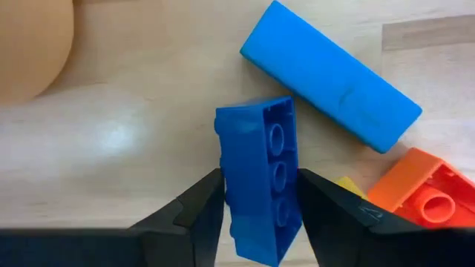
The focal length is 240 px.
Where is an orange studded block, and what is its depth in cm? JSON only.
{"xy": [423, 191], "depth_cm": 9.8}
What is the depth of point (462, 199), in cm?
9.8
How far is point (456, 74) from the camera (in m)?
0.107
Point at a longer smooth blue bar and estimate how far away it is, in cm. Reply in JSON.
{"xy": [286, 47], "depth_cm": 9.5}
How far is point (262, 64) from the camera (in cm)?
9.7
